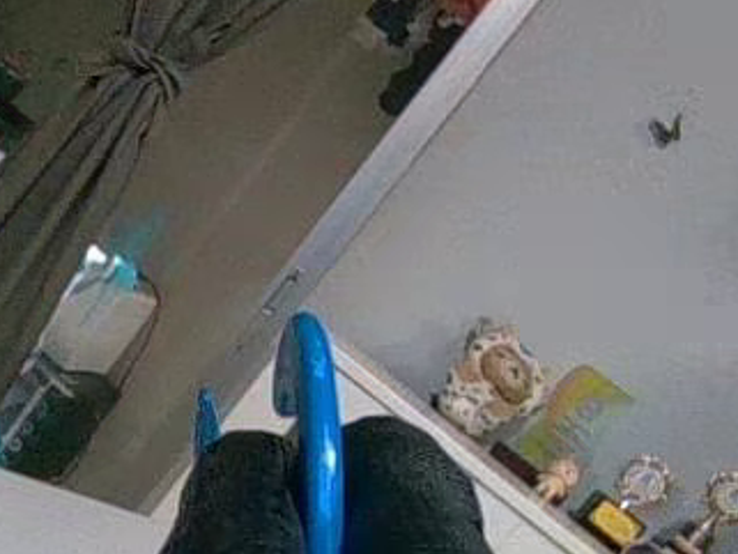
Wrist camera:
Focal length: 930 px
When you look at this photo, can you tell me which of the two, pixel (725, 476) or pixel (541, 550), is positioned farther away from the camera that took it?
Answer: Pixel (725, 476)
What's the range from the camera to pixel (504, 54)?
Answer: 1.45 meters
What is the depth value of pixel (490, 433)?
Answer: 1.27 meters
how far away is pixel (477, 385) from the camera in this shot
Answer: 1.29 meters
